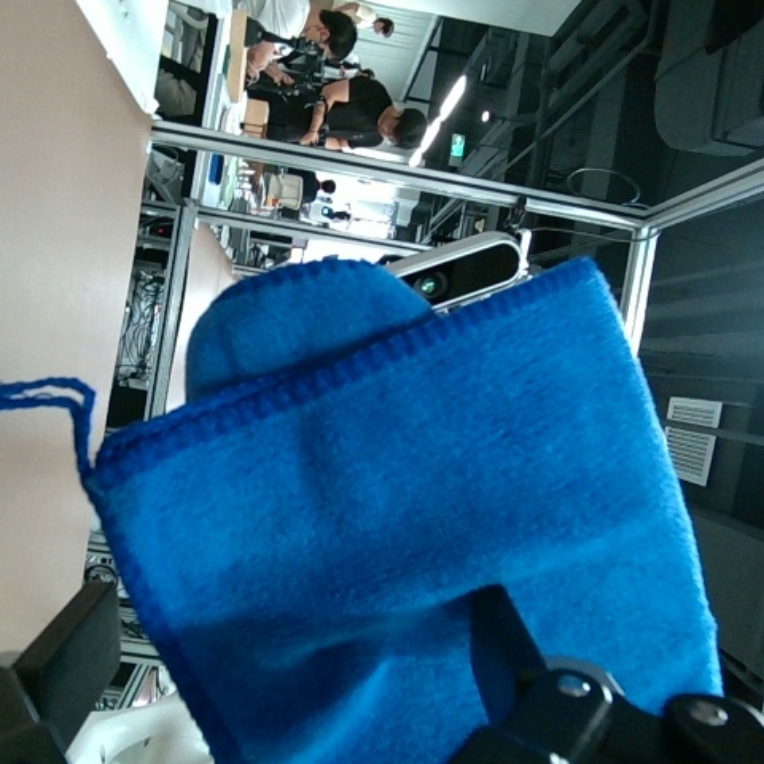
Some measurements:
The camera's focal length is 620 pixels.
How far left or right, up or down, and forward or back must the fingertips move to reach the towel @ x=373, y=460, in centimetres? right: 1.9 cm / up: 4.8 cm / back: 2.3 cm
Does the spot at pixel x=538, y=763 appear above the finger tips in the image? no
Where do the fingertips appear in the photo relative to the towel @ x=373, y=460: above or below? below
